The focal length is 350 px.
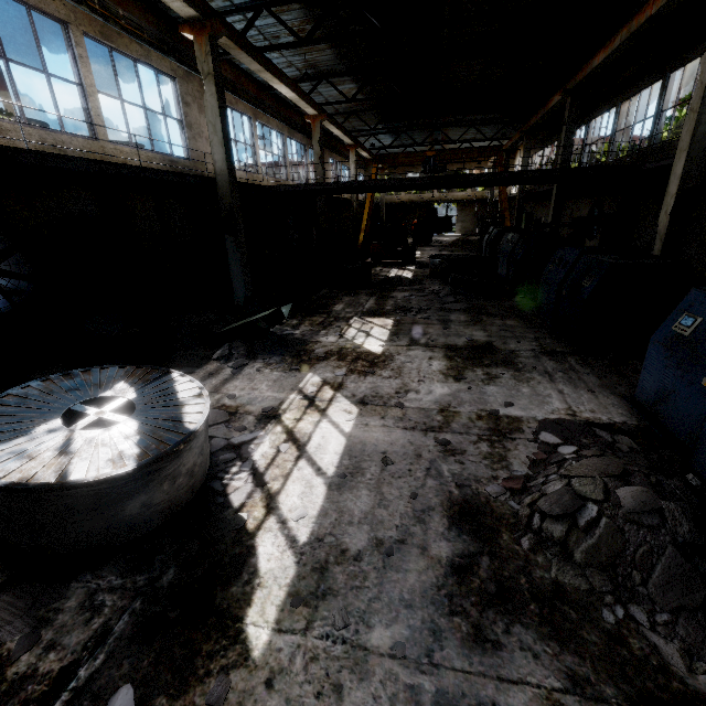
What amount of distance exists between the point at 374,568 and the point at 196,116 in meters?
16.7

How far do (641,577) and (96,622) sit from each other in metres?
4.23

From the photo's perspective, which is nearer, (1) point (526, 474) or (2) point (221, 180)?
(1) point (526, 474)

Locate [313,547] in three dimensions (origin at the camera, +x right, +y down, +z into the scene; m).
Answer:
(-0.36, 1.78, 3.23)

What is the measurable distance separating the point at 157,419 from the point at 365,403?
3015mm

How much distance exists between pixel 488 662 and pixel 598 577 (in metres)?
1.20

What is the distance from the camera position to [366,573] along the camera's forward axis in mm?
2980

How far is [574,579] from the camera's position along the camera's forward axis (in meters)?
2.86

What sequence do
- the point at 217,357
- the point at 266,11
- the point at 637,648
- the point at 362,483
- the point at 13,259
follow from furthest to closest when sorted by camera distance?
the point at 266,11
the point at 13,259
the point at 217,357
the point at 362,483
the point at 637,648

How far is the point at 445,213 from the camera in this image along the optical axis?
67.2 meters

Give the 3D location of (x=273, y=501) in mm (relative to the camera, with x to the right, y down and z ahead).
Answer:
(-854, 1585, 3771)

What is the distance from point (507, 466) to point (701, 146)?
9.66 metres

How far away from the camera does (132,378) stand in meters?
4.23

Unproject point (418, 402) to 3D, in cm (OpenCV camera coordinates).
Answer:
(105, 78, 564)

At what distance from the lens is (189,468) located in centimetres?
358

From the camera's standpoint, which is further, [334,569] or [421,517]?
[421,517]

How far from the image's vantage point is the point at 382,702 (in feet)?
7.18

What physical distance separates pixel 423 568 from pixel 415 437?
1903 millimetres

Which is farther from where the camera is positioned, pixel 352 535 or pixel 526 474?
pixel 526 474

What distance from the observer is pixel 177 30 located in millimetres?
12578

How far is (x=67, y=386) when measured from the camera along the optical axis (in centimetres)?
391

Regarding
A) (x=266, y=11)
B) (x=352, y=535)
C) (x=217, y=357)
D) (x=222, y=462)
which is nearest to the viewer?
(x=352, y=535)

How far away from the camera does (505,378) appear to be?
630cm
